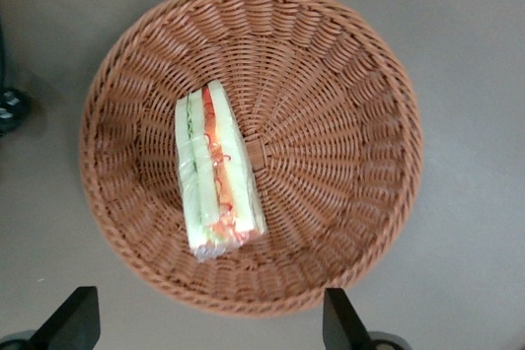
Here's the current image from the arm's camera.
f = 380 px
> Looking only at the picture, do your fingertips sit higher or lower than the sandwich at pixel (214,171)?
Lower
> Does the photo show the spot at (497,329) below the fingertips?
Yes
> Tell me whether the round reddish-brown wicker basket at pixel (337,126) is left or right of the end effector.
Right
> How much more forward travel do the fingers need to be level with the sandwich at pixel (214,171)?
Roughly 127 millimeters
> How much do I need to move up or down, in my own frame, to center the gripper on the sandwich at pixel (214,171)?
Up 32 millimeters
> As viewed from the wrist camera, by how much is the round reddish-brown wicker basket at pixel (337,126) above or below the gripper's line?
Up 60 millimeters
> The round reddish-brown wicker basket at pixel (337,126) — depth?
Roughly 355 millimeters
